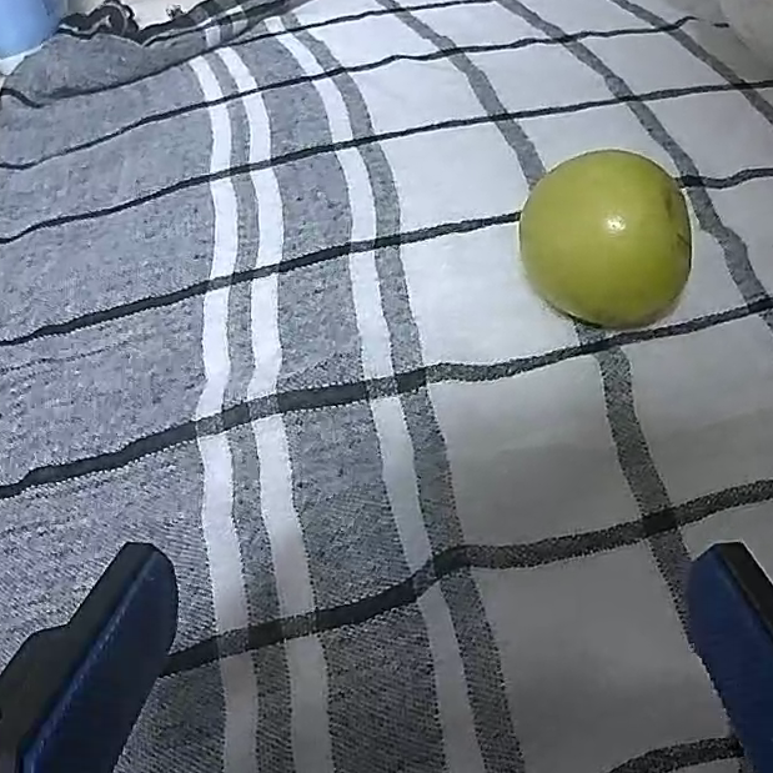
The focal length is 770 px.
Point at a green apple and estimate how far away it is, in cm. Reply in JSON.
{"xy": [607, 237], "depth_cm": 18.9}
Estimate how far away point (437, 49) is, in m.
0.339
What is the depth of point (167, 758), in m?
0.145
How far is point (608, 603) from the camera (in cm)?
16.2
